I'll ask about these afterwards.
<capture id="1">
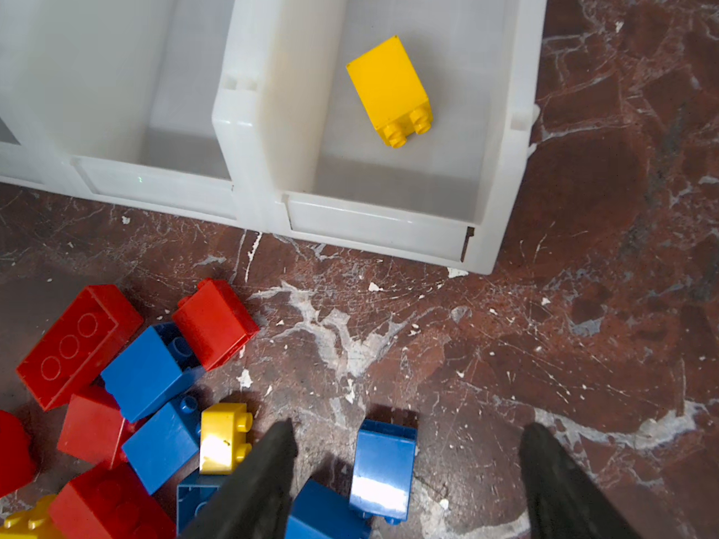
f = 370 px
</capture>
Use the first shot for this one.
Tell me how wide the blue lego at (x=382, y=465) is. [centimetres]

3.1 cm.

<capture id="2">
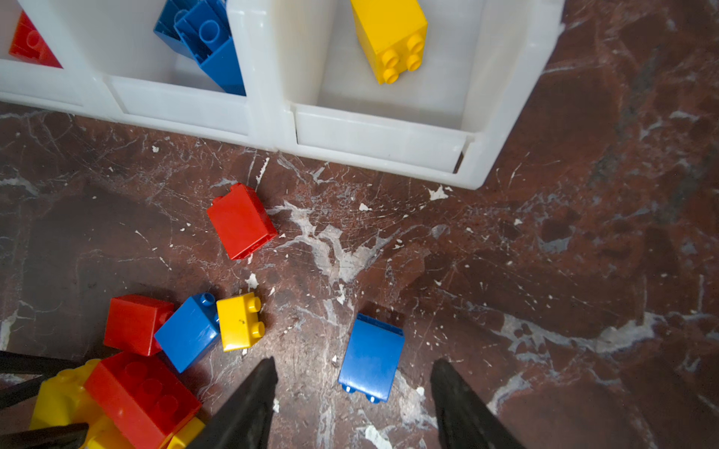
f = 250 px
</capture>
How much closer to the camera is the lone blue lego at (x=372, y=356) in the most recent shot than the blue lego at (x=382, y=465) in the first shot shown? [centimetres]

4.4 cm.

